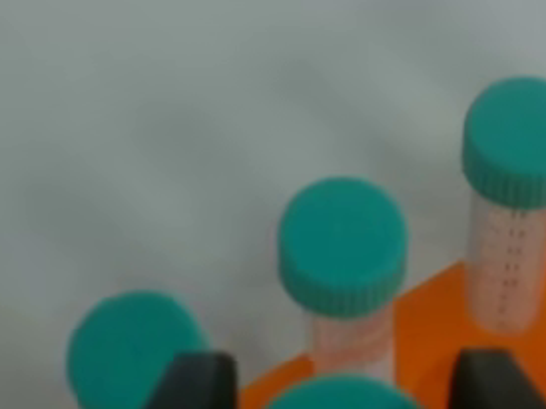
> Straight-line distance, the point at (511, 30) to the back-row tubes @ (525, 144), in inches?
Straight line: 7.5 inches.
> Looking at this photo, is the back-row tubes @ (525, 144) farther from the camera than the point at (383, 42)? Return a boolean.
False
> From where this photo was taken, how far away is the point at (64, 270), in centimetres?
Around 34.9 centimetres.
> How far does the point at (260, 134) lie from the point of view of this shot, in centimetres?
The depth is 37.0 centimetres.
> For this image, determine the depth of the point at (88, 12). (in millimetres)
It's 399 millimetres away.
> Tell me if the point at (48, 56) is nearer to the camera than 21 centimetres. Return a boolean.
False
